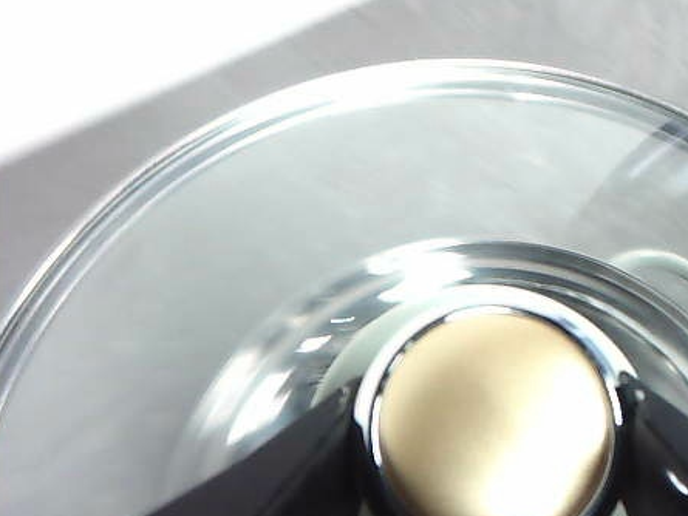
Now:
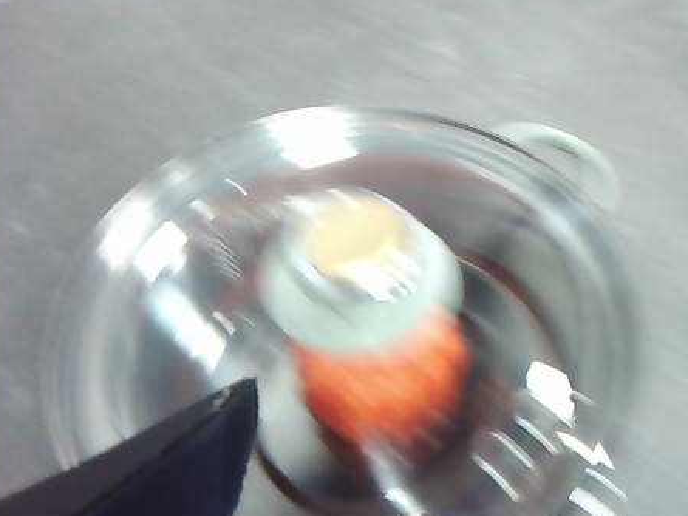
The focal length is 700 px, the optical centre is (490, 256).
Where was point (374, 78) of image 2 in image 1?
[476, 189]
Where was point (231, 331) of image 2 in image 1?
hidden
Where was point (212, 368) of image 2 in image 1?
out of view
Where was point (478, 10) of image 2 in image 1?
[578, 119]
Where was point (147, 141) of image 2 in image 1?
[255, 255]
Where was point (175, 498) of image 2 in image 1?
on the gripper
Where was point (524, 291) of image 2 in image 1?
hidden
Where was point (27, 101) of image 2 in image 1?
hidden
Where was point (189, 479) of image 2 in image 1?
on the gripper
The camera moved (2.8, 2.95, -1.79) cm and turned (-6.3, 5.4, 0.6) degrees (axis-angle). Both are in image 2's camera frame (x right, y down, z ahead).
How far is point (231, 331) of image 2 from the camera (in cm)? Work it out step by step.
In image 1: hidden, so can't triangulate
Depth by eye ≈ 35.5 cm
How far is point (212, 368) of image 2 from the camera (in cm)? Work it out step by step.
In image 1: out of view, so can't triangulate
Depth by eye ≈ 34.6 cm
